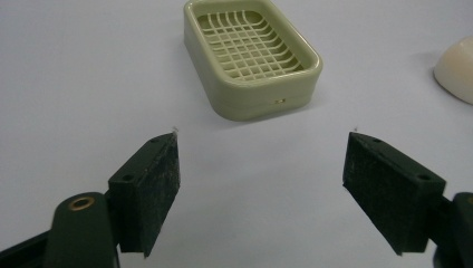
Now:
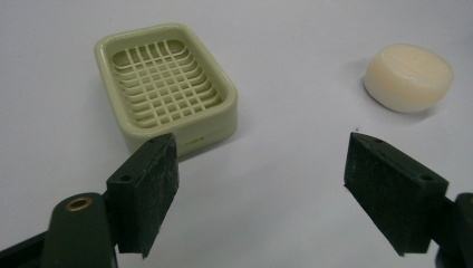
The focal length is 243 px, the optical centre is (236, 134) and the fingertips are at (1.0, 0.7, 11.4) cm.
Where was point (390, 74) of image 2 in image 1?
[469, 63]
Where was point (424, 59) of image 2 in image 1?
out of view
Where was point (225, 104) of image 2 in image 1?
[309, 69]
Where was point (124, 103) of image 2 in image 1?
[215, 57]
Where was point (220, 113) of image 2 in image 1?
[303, 77]
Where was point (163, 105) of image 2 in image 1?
[246, 66]
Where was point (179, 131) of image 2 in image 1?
[264, 89]
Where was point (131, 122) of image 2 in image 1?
[225, 72]
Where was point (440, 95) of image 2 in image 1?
out of view
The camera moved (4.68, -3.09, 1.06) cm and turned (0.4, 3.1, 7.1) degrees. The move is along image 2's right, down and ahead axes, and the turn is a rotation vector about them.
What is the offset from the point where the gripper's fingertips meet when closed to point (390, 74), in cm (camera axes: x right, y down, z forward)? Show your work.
In image 1: (469, 63)
Lens distortion: small
Corrected for the turn = (469, 63) rotated by (-0.4, -3.1, -7.1) degrees = (435, 42)
Shift in x = 435 − 390 = 45 px
Pixels from centre = 435 − 236 = 199 px
Depth = (focal length × move right − pixels from centre × move ahead) / shift = (243 × 4.68 − 199 × 1.06) / 45 = (1137.24 − 210.94) / 45 = 926.3 / 45 = 20.6 cm
Right of the camera = (x − centre x) × depth / focal length = (390 − 236) × 20.6 / 243 = 13.1 cm
Down from the camera = (y − centre y) × depth / focal length = (74 − 134) × 20.6 / 243 = -5.1 cm
From the fingertips = (right, down, depth) − fingertips = (13.1, -5.1, 20.6) − (1.0, 0.7, 11.4) = (12.1, -5.8, 9.2) cm
Would closing now pinch that exact spot? no
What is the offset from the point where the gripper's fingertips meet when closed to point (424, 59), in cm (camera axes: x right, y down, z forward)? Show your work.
In image 1: out of view, so can't triangulate
Depth by eye ≈ 21.2 cm
Right of the camera ≈ 16.6 cm
Down from the camera ≈ -6.6 cm
From the fingertips = (right, down, depth) − fingertips = (16.6, -6.6, 21.2) − (1.0, 0.7, 11.4) = (15.6, -7.3, 9.8) cm
Would closing now pinch that exact spot? no
